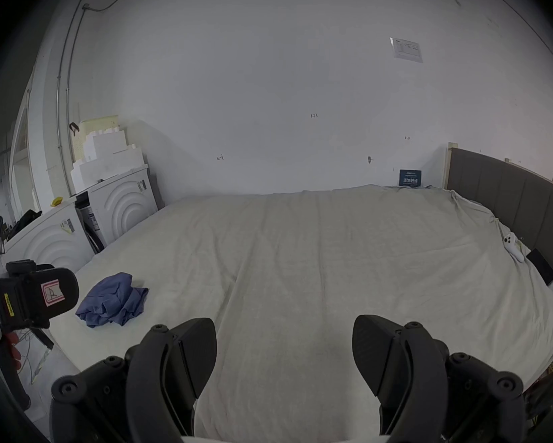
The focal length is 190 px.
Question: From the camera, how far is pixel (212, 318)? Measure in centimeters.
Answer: 37.2cm

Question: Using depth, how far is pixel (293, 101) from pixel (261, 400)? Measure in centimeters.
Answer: 129.7cm

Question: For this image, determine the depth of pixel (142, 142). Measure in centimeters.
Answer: 125.6cm

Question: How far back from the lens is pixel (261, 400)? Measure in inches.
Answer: 8.3in

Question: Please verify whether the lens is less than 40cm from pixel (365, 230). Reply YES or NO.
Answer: NO

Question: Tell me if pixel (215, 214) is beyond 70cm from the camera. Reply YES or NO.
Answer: YES

